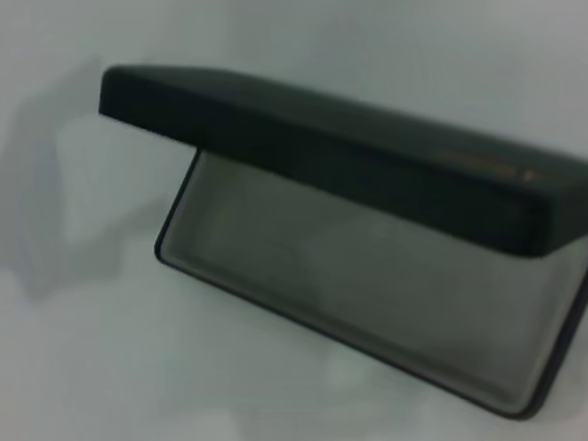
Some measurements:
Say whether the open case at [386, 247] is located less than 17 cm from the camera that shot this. No.
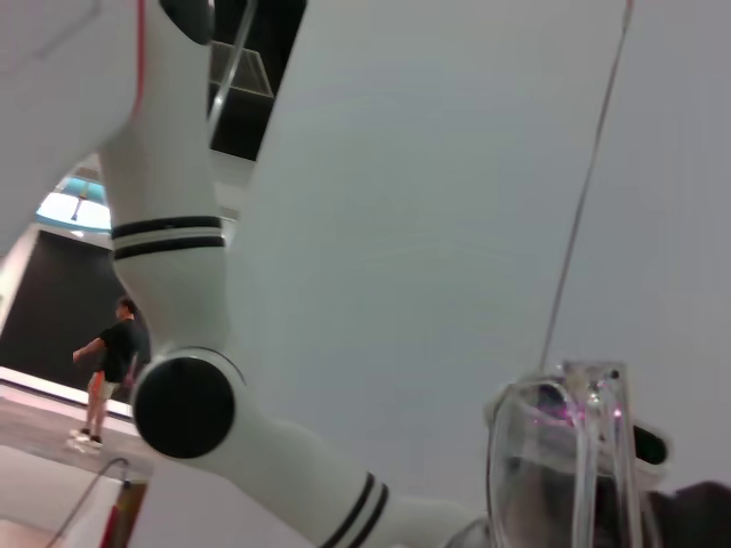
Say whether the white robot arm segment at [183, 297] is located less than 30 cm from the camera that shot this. No.
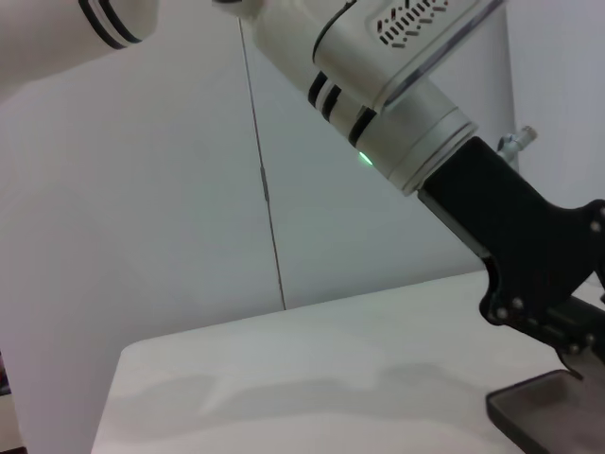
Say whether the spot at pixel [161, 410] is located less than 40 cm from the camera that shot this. No.
